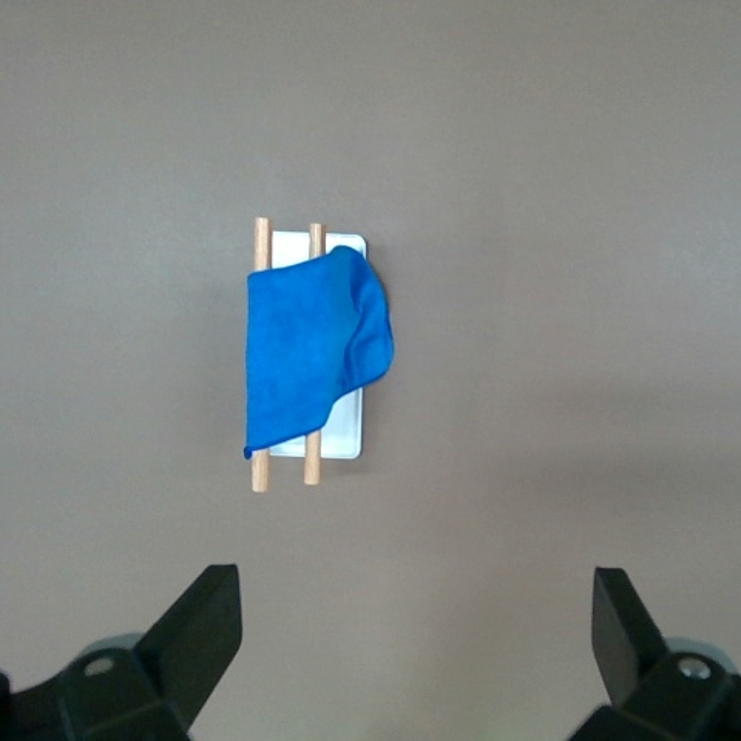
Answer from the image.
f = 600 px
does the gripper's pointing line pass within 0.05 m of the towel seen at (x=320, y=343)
No.
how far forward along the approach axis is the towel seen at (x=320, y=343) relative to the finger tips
38.5 cm.
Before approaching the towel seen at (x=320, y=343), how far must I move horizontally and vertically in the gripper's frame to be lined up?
11.2 cm left and 5.9 cm up.
